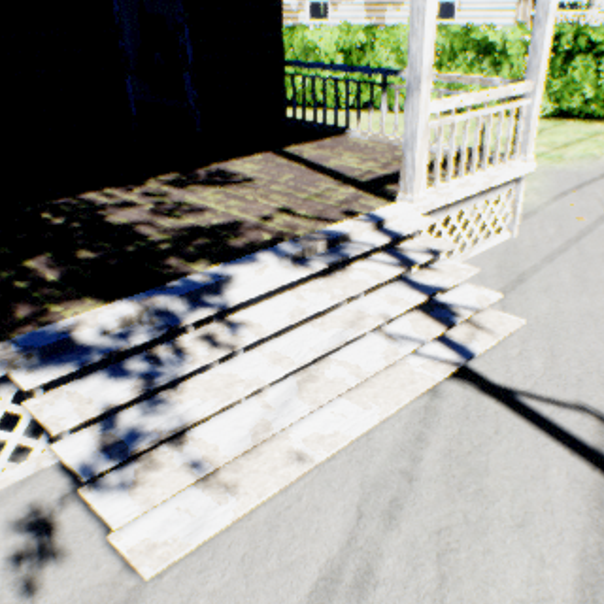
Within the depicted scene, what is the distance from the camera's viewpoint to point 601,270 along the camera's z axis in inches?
306

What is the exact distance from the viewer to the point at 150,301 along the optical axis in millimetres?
4790

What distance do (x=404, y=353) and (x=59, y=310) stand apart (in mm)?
2898

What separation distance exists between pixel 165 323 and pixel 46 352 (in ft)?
2.82

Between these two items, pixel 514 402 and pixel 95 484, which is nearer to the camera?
pixel 95 484

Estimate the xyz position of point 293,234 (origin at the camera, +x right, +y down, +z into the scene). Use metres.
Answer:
(-0.08, -0.65, 6.32)

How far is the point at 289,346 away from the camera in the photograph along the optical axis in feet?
16.6

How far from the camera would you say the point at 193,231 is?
256 inches

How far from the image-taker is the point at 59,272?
18.3ft

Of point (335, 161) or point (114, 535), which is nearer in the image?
point (114, 535)

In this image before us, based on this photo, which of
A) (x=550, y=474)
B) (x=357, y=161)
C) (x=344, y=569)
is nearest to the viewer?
(x=344, y=569)

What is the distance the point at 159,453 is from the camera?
4.16m

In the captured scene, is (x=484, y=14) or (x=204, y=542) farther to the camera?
(x=484, y=14)

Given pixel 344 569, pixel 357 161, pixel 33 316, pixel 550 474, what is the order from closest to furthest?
pixel 344 569
pixel 550 474
pixel 33 316
pixel 357 161

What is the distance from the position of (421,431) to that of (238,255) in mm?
2377

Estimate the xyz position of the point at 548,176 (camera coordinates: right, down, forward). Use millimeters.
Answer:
(4796, -2375, 11936)

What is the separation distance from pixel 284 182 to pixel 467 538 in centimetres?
548

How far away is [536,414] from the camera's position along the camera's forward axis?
506cm

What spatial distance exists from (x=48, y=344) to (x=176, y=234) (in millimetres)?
2440

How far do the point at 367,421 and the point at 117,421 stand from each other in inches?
74.5

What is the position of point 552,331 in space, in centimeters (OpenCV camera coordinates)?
(268, 34, 637)

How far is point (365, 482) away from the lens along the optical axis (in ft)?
14.4

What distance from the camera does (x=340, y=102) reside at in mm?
18955
